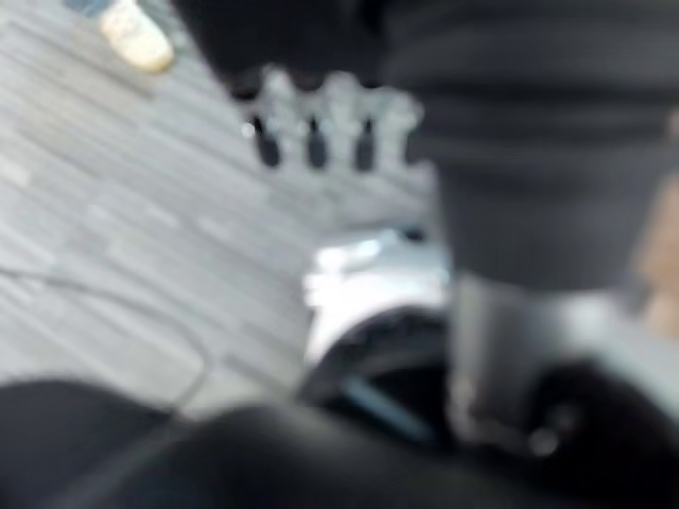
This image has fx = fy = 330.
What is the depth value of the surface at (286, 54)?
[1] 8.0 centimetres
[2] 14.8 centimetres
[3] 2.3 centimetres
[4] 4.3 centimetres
1
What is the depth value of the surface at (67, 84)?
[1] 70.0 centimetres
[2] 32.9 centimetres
1
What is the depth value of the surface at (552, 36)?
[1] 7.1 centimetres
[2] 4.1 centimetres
1
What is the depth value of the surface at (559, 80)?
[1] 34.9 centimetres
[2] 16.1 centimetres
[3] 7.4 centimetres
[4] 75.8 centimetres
3
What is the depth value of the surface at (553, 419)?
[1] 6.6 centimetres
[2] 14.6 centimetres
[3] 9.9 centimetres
2
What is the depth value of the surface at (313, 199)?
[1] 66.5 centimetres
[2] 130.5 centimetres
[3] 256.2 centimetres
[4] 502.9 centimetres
1
